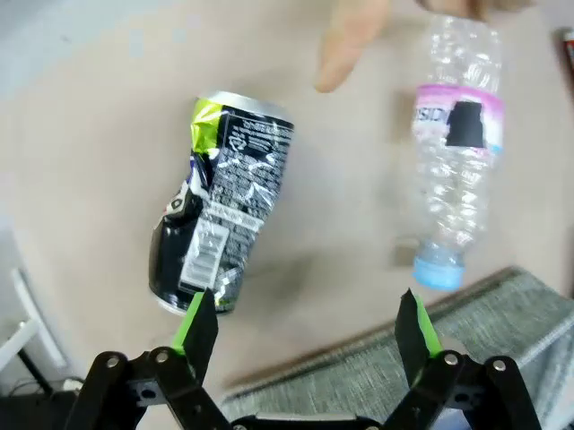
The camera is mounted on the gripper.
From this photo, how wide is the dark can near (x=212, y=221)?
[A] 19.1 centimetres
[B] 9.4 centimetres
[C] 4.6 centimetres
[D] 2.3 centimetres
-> C
